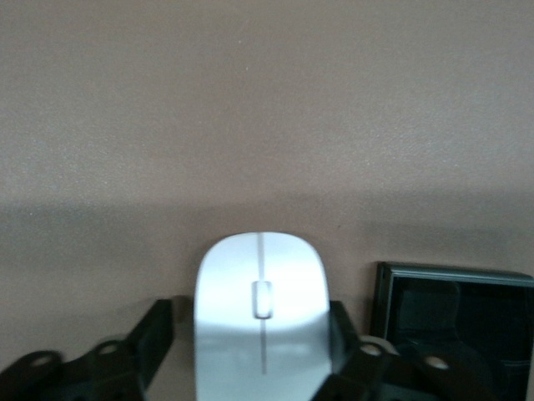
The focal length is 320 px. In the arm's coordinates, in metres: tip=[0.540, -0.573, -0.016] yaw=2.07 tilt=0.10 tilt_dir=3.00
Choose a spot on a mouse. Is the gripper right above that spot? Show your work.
Mouse: at (262, 305)
Spot straight below the gripper: (249, 326)
Offset right in the image ~ 0.006 m
Offset up in the image ~ 0.022 m
Image right, in the arm's axes = (cos(yaw), sin(yaw)) = (cos(2.07), sin(2.07)) = (-0.479, 0.878)
Image up, in the arm's axes = (-sin(yaw), cos(yaw)) = (-0.878, -0.479)
Move = offset right * image right + offset up * image up = 0.006 * (-0.479, 0.878) + 0.022 * (-0.878, -0.479) = (-0.022, -0.005) m
New position = tip + move = (0.540, -0.573) + (-0.022, -0.005) = (0.518, -0.578) m
Distance to move = sqrt((-0.022)**2 + (-0.005)**2) = 0.023 m
Lined up (within 0.02 m)? 0.023 >= 0.02, so no
